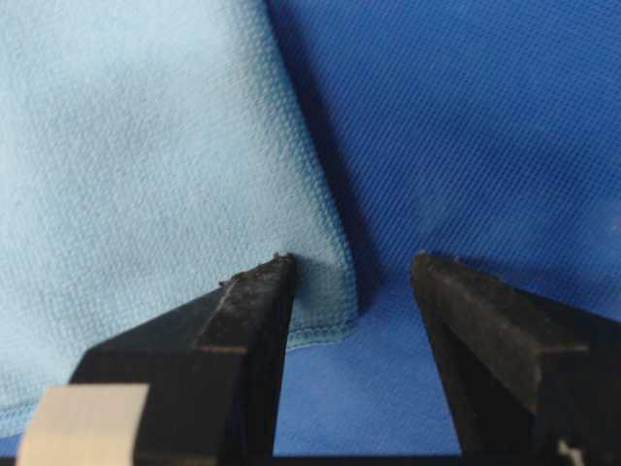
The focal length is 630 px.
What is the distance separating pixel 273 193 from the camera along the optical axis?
145 mm

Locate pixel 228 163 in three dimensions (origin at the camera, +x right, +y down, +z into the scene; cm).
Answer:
(-1.8, -1.8, 14.4)

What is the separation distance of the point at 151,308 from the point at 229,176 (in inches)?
1.57

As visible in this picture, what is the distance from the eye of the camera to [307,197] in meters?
0.146

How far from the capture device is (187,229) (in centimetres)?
14.7

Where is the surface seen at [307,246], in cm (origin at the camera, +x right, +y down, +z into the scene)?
(0.0, 0.1, 14.9)

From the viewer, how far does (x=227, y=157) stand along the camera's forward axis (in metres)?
0.144

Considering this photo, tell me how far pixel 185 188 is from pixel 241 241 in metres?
0.018

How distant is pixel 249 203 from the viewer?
14.5 centimetres

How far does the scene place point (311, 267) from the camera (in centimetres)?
15.3

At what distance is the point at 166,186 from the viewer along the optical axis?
147 mm

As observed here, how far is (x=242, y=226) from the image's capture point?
146 millimetres

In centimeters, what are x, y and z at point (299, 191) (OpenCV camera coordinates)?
(-0.2, -1.2, 14.5)

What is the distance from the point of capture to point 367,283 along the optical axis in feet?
0.515
